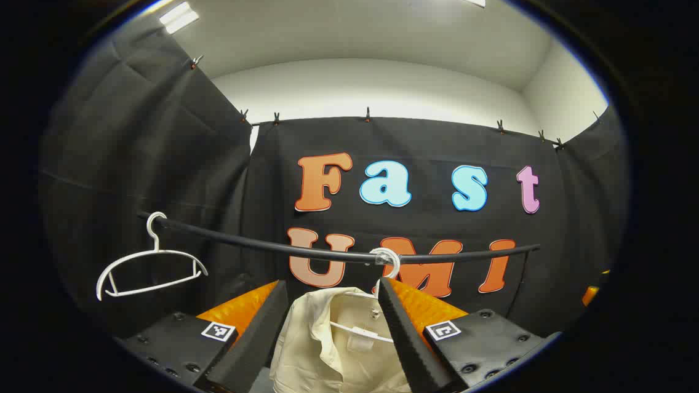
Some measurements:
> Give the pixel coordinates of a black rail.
284,248
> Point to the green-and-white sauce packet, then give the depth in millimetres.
I don't see any green-and-white sauce packet in this image.
